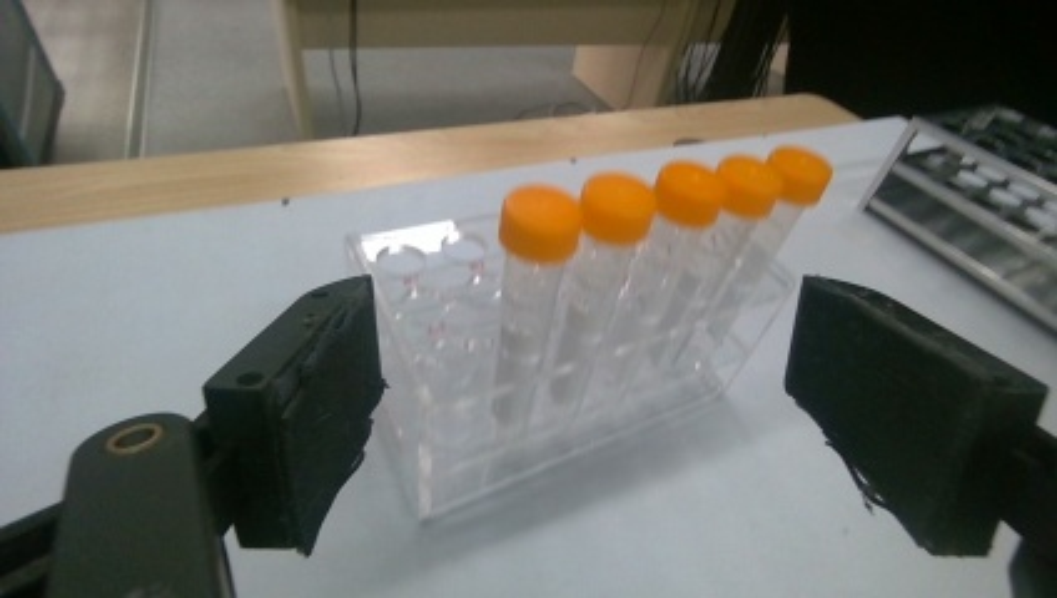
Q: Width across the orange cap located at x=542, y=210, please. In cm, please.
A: 2.0
